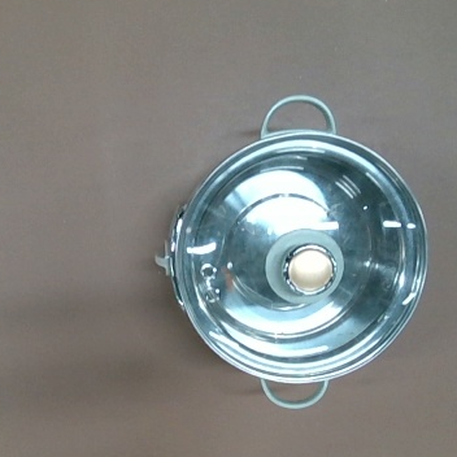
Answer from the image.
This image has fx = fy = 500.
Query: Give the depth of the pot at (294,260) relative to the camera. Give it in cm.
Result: 43.0 centimetres.
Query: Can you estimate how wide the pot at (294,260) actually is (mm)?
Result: 240 millimetres.
